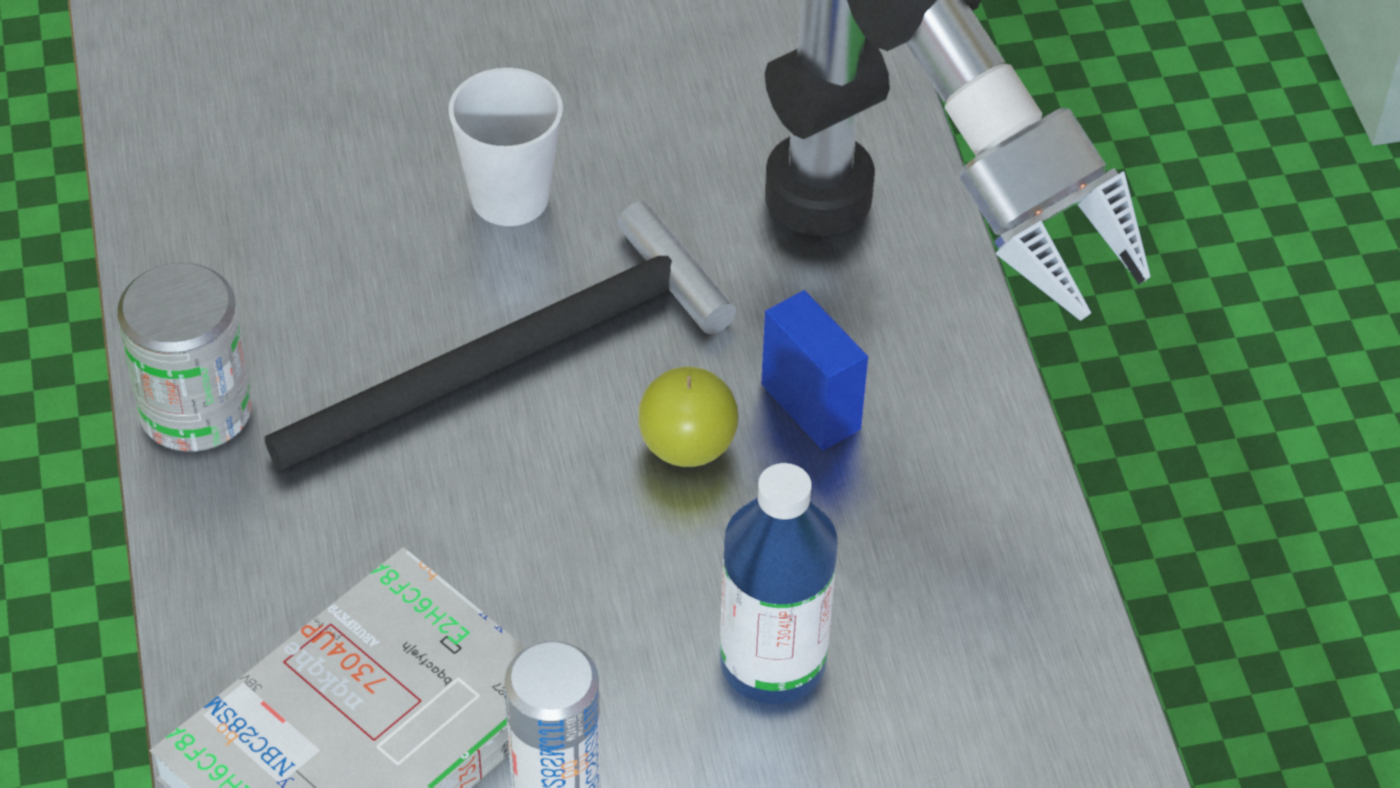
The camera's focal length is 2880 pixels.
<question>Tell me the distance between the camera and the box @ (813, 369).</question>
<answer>Around 184 cm.</answer>
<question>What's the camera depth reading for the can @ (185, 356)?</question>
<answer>It's roughly 180 cm from the lens.</answer>
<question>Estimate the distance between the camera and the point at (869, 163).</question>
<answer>Its depth is about 200 cm.</answer>
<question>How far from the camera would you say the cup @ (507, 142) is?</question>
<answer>The camera is 202 cm from the cup @ (507, 142).</answer>
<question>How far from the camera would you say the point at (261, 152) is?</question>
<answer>Roughly 205 cm from the viewpoint.</answer>
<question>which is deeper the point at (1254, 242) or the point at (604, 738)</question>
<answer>The more distant is the point at (1254, 242).</answer>
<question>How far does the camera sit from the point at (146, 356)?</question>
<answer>Roughly 180 cm.</answer>
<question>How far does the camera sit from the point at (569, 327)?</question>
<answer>Somewhere near 193 cm.</answer>
